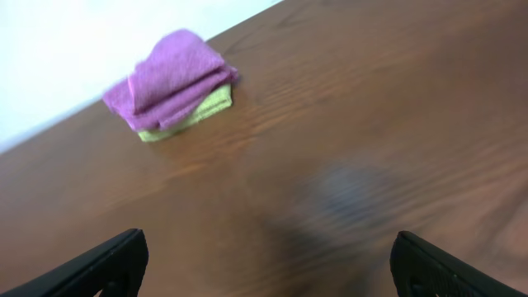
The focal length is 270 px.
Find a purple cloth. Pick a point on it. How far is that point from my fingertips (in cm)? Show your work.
Where the fingertips would meet: at (263, 243), depth ≈ 9.5 cm
Purple cloth: at (184, 70), depth ≈ 34.7 cm
Ahead = object depth - fingertip depth = 34.7 - 9.5 = 25.2 cm
Right of the fingertips ≈ -10.5 cm
Down from the fingertips ≈ -13.5 cm
Straight-line distance = √(ahead² + right² + down²) = √(25.2² + (-10.5)² + (-13.5)²) = 30.5 cm
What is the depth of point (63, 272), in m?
0.063
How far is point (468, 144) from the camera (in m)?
0.240
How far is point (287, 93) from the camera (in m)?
0.373
